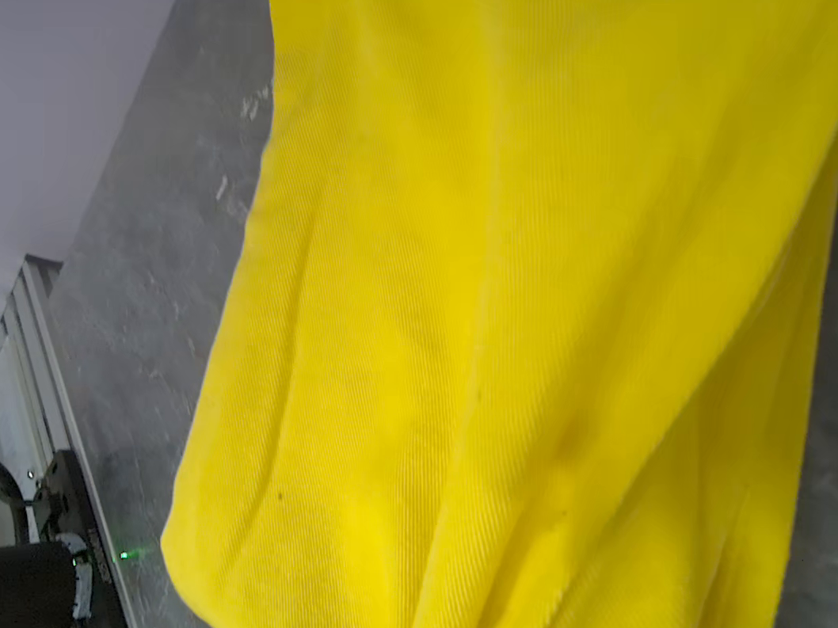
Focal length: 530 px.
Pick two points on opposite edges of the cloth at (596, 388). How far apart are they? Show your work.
True size ~ 21.3 cm
Edges: (221, 324), (806, 424)
Size in pixels = sqrt((806 - 221)**2 + (424 - 324)**2) = 593 px
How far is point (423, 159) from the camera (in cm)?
19.5
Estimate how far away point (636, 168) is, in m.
0.138
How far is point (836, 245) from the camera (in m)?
0.137
